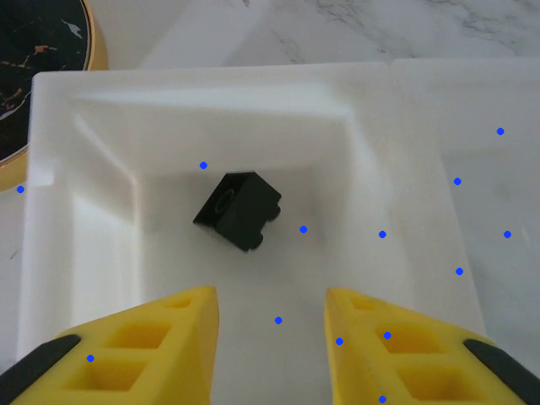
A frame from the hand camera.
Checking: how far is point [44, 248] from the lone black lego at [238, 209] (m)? Straight-line distance, point [44, 248] to the lone black lego at [238, 209]: 0.074 meters.
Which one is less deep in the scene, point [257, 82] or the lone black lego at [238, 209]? Of point [257, 82] and the lone black lego at [238, 209], the lower depth value goes to point [257, 82].
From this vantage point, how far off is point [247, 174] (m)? The estimated depth of point [247, 174] from the camera is 0.150 meters.
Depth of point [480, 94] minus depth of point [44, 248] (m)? From the camera, point [480, 94] is more distant than point [44, 248] by 0.035 meters.
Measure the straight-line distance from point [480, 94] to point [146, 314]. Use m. The Euclidean distance from point [480, 94] to point [146, 314] measures 0.141 meters.
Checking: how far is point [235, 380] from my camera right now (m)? Point [235, 380] is at a depth of 0.158 meters.
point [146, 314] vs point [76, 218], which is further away When point [146, 314] and point [76, 218] are compared by camera distance, the farther is point [76, 218].
